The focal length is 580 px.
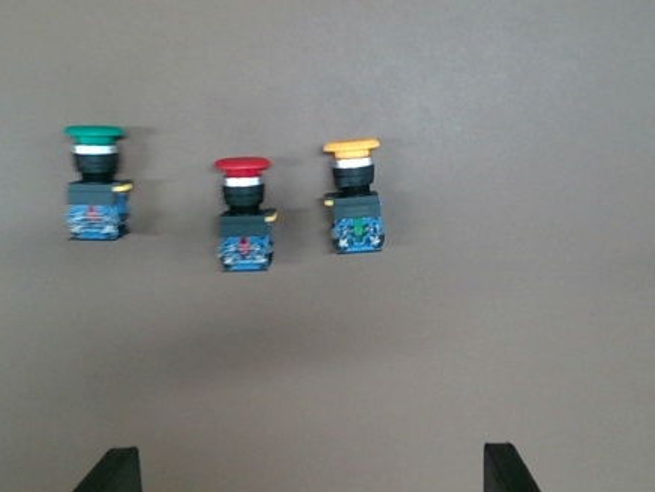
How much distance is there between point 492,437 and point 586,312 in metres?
0.124

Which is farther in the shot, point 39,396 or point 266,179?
point 39,396

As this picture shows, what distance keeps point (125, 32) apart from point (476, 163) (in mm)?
267

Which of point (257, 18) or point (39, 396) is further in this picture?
point (39, 396)

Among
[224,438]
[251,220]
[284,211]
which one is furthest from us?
[224,438]

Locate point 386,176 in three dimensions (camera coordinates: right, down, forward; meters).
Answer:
(0.044, -0.051, 0.427)

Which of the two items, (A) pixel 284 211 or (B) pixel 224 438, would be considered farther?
(B) pixel 224 438

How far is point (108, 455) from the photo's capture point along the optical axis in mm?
145

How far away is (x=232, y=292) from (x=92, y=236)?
0.105 metres

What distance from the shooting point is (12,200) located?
1.416ft

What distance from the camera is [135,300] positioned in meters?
0.443

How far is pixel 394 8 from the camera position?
0.406 meters

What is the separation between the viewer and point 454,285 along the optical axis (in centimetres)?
43.9

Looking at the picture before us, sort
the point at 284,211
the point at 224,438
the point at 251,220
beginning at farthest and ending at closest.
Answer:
the point at 224,438
the point at 284,211
the point at 251,220

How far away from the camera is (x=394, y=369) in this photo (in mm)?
450

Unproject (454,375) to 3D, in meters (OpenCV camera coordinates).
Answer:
(0.099, 0.101, 0.450)

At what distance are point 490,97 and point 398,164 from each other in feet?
0.269

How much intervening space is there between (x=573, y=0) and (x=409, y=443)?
352 mm

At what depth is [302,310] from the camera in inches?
17.45

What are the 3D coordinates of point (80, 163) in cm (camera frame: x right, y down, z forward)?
(-16.8, -5.6, 40.0)

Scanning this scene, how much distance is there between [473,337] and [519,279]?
0.186 feet

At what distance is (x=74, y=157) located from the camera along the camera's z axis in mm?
400

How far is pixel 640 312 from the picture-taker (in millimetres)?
440
